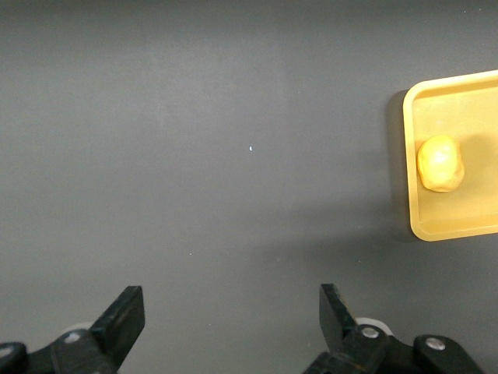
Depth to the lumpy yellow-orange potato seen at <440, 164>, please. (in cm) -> 46.0cm
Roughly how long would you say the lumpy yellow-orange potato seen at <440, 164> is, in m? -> 0.088m
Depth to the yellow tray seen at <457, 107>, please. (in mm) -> 494mm
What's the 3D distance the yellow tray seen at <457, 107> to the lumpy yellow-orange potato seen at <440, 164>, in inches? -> 4.5in
